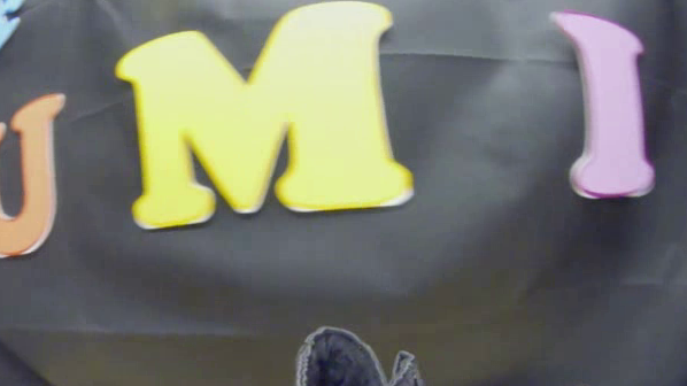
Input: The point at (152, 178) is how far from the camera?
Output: 17.9in.
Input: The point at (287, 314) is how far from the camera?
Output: 17.5in.
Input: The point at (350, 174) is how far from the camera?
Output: 17.2in.
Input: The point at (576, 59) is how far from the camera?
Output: 16.5in.
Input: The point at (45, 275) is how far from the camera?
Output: 18.2in.
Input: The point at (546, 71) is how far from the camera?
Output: 16.7in.
